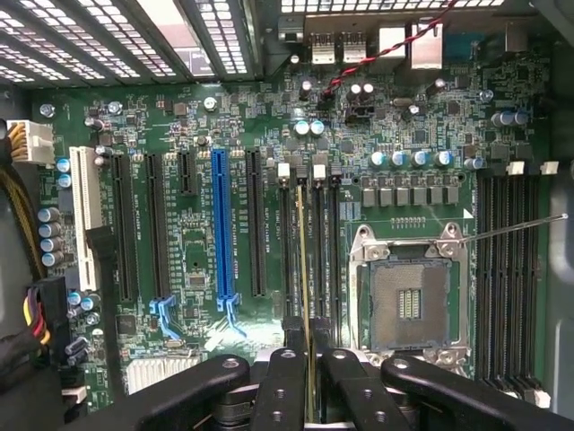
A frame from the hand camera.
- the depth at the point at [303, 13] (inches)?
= 7.0
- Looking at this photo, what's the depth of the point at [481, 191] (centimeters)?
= 21.9
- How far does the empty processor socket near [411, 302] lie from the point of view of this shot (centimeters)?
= 22.7
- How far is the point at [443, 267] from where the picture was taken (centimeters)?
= 22.4
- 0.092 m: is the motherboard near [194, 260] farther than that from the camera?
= Yes.
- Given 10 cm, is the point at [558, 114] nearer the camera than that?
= No.
